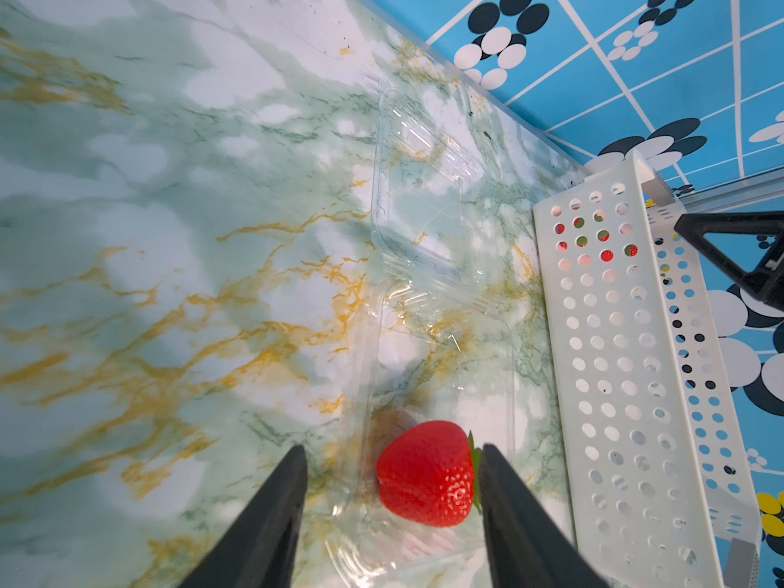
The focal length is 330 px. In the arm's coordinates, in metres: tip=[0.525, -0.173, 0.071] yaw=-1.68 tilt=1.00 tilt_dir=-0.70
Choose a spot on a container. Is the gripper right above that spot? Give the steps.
Container: pixel (431, 344)
Spot straight below the gripper: (304, 442)
Offset right in the picture: about 0.075 m
Offset up in the picture: about 0.041 m
Picture right, in the arm's axes = (cos(yaw), sin(yaw)) = (cos(-1.68), sin(-1.68)) = (-0.109, -0.994)
Picture up, in the arm's axes = (-sin(yaw), cos(yaw)) = (0.994, -0.109)
Move = offset right * picture right + offset up * picture up = 0.075 * (-0.109, -0.994) + 0.041 * (0.994, -0.109) = (0.033, -0.079) m
Target = tip + move = (0.525, -0.173) + (0.033, -0.079) = (0.558, -0.252) m
Length of the move = sqrt(0.033^2 + (-0.079)^2) = 0.086 m
Lined up (within 0.02 m)? 0.086 >= 0.02, so no
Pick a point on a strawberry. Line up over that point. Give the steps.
Strawberry: pixel (425, 464)
Spot straight below the gripper: (304, 442)
Offset right in the picture: about 0.041 m
Offset up in the picture: about -0.009 m
Picture right, in the arm's axes = (cos(yaw), sin(yaw)) = (cos(-1.68), sin(-1.68)) = (-0.109, -0.994)
Picture up, in the arm's axes = (-sin(yaw), cos(yaw)) = (0.994, -0.109)
Move = offset right * picture right + offset up * picture up = 0.041 * (-0.109, -0.994) + (-0.009) * (0.994, -0.109) = (-0.013, -0.040) m
Target = tip + move = (0.525, -0.173) + (-0.013, -0.040) = (0.512, -0.213) m
Length of the move = sqrt((-0.013)^2 + (-0.040)^2) = 0.042 m
Lined up already (within 0.02 m)? 0.042 >= 0.02, so no
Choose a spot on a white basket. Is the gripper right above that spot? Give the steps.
White basket: pixel (637, 497)
Spot straight below the gripper: (304, 442)
Offset right in the picture: about 0.218 m
Offset up in the picture: about -0.045 m
Picture right, in the arm's axes = (cos(yaw), sin(yaw)) = (cos(-1.68), sin(-1.68)) = (-0.109, -0.994)
Picture up, in the arm's axes = (-sin(yaw), cos(yaw)) = (0.994, -0.109)
Move = offset right * picture right + offset up * picture up = 0.218 * (-0.109, -0.994) + (-0.045) * (0.994, -0.109) = (-0.068, -0.212) m
Target = tip + move = (0.525, -0.173) + (-0.068, -0.212) = (0.457, -0.385) m
Length of the move = sqrt((-0.068)^2 + (-0.212)^2) = 0.223 m
Lined up (within 0.02 m)? 0.223 >= 0.02, so no
